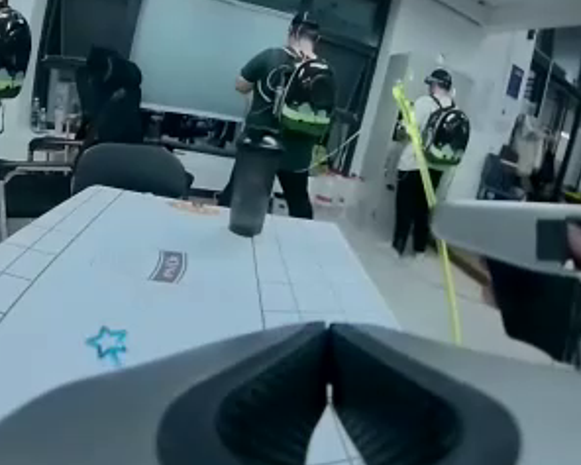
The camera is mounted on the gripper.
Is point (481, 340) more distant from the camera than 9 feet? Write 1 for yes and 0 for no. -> 0
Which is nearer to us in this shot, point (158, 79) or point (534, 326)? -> point (534, 326)
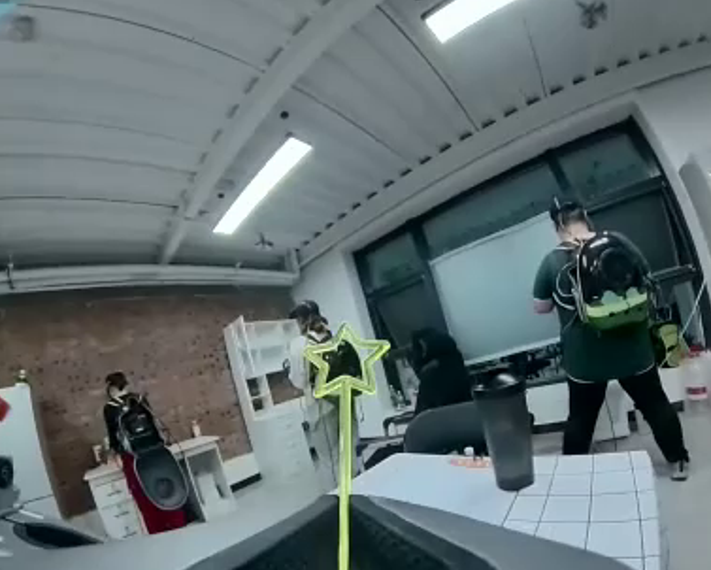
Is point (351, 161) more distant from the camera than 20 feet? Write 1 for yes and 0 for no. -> 0
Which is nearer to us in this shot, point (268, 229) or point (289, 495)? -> point (289, 495)
